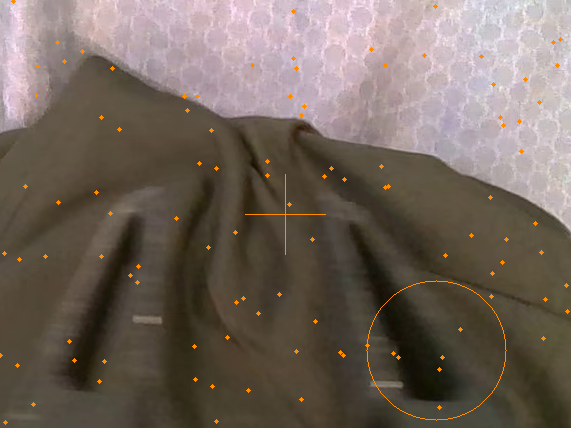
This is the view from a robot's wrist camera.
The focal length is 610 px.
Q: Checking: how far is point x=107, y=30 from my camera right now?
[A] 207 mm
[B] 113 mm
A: [A]
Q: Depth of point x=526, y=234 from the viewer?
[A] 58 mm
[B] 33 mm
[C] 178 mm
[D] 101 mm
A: [C]
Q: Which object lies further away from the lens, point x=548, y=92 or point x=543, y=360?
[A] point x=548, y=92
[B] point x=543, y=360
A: [A]
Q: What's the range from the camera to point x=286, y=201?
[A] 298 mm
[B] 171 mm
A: [B]
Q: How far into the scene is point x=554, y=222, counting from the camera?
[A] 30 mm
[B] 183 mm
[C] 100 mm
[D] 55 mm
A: [B]
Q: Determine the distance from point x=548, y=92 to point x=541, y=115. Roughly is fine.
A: 7 mm.
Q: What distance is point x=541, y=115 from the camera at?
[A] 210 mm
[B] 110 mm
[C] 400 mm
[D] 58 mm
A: [A]
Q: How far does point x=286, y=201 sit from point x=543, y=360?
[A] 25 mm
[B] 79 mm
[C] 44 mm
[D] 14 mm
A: [B]
